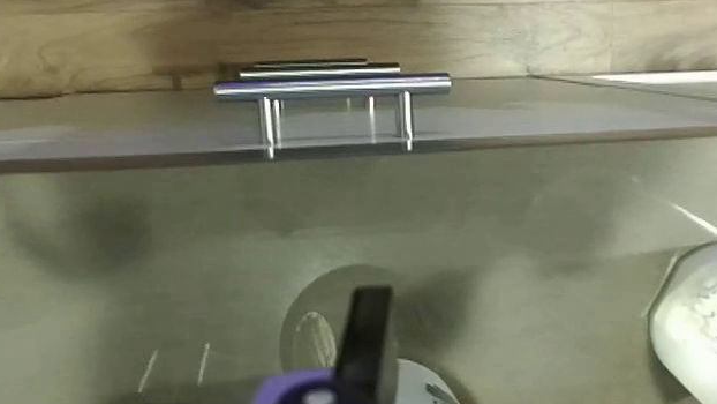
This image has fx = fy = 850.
Depth of the point at <254, 189> from the viewer? Reply in plain English.
Looks like 35.3 centimeters.

What is the depth value of the point at <651, 299>? Reply in plain English.
Close to 37.9 centimeters.

What's the camera depth reading for the point at <590, 127>? Reply in plain English.
The camera is 39.0 centimeters from the point at <590, 127>.

How far off is the point at <77, 169> from whoever took this picture? Reply in plain English.
Roughly 34.7 centimeters.

distance from the point at <77, 169> to the point at <590, 127>? Reply in plain English.
Around 22.2 centimeters.

